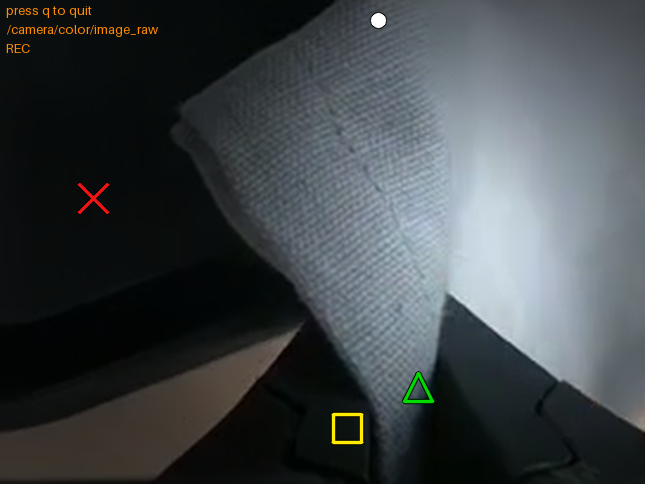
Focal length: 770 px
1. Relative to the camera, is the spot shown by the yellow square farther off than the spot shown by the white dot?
Nope
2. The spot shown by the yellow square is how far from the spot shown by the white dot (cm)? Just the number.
5.6
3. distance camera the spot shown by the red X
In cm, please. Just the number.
20.8
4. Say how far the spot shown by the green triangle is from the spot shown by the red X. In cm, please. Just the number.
14.5
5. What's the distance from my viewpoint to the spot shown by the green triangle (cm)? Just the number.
8.5
